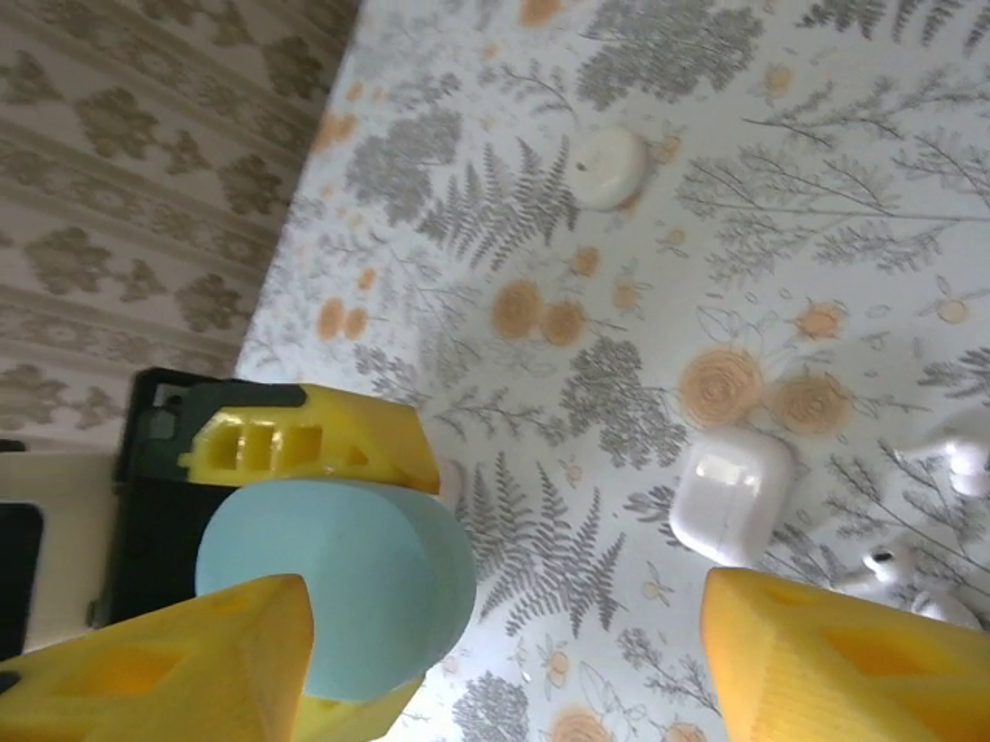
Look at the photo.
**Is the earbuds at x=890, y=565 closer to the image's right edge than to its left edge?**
yes

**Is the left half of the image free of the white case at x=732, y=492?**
yes

